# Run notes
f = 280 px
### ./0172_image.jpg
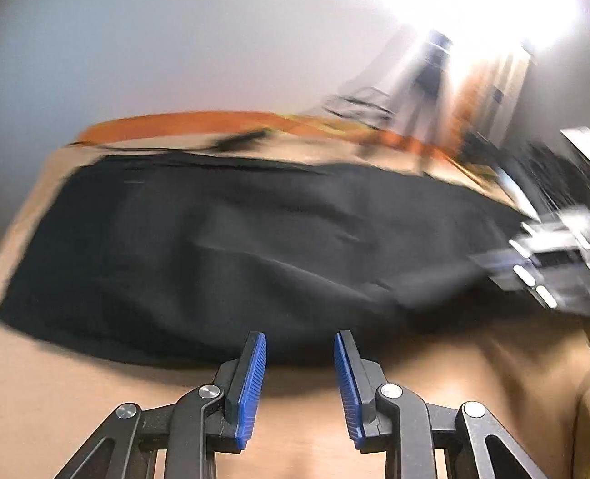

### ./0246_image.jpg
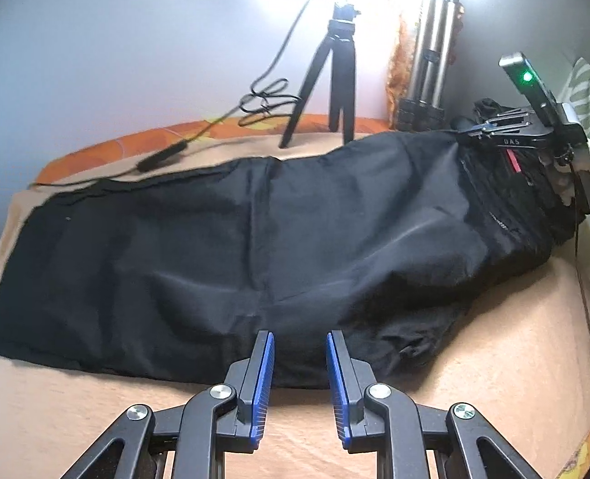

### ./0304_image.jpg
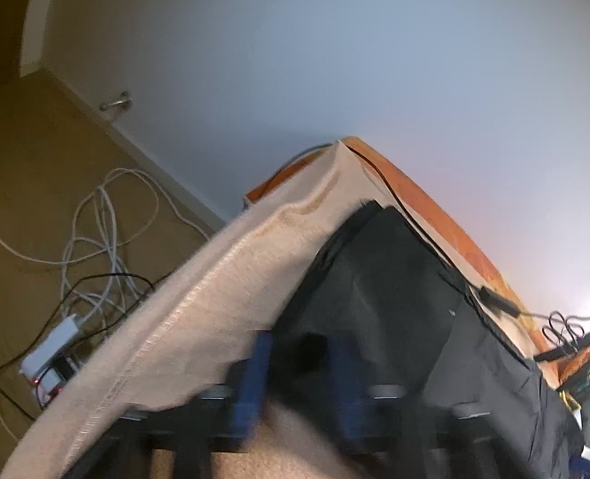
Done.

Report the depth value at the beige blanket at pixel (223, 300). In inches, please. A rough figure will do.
5 inches

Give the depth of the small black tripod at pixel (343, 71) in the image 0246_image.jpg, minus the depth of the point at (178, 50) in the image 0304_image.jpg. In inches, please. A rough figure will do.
-5 inches

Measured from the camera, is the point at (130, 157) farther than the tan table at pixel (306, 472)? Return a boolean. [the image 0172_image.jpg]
True

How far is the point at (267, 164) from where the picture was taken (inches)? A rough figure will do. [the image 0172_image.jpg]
11 inches

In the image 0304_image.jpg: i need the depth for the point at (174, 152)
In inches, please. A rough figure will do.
21 inches

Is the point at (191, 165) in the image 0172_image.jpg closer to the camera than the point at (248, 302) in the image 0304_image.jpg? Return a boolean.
False

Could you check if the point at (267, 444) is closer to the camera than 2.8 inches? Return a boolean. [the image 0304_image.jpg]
False

